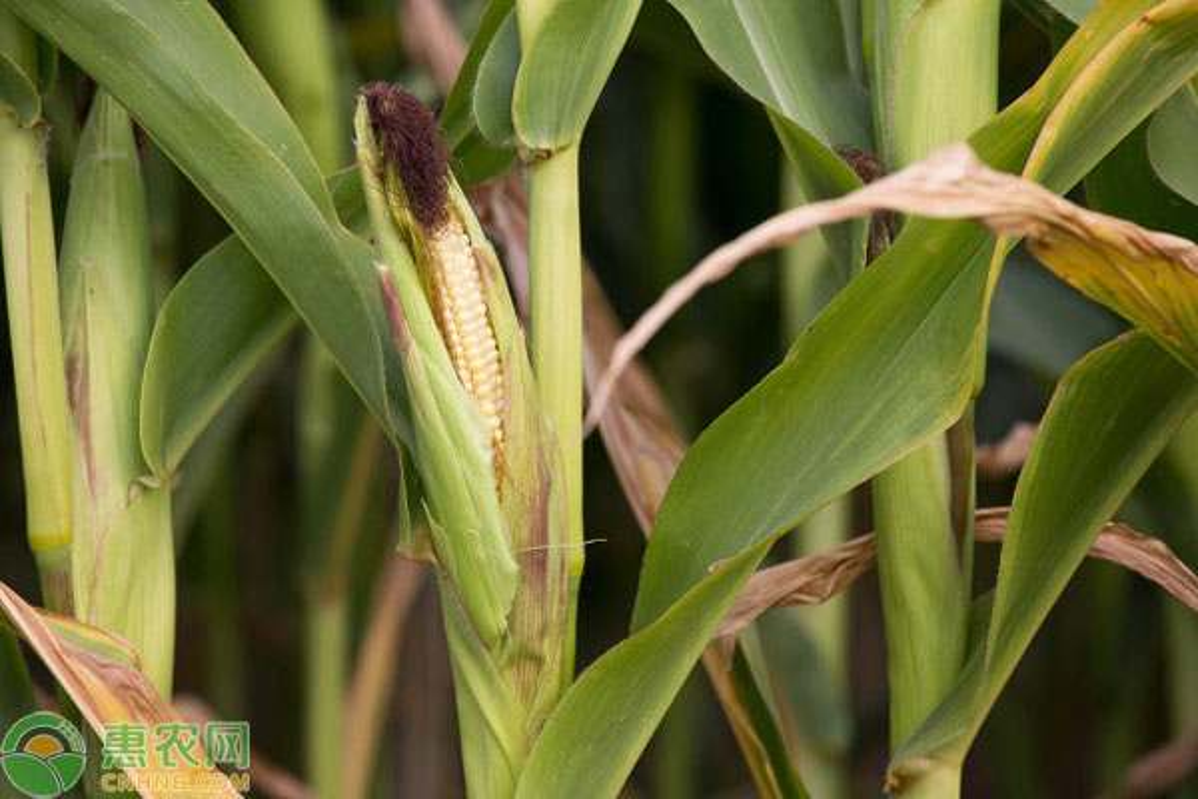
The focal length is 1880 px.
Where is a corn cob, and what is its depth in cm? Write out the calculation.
Position in the image: (440, 248)
Edges: (388, 84), (496, 472)
Span in pixels = sqrt((496 - 388)^2 + (472 - 84)^2) = 403 px
Actual span: about 15.0 cm
Depth = focal length * actual span / span in pixels = 1880 * 15.0 / 403 = 70.0 cm
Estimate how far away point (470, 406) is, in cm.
69.3
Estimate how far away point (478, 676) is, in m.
0.72
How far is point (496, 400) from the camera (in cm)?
71.1
